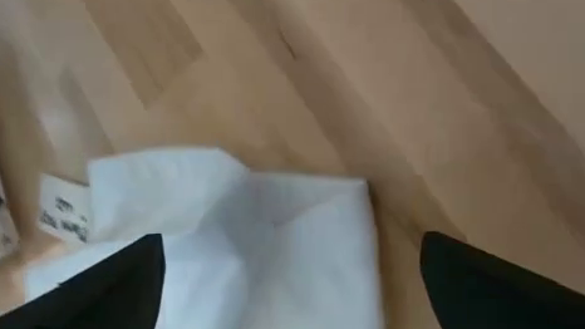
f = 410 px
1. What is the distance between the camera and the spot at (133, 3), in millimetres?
Estimated at 201 mm.
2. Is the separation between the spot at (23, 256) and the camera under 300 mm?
Yes
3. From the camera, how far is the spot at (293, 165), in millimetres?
Its depth is about 168 mm.
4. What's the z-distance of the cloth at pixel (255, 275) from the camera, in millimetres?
About 165 mm from the camera.
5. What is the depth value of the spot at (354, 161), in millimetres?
Estimated at 158 mm.
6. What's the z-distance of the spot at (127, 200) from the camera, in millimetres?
192 mm from the camera.
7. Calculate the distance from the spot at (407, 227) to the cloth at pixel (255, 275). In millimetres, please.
Estimated: 63 mm.
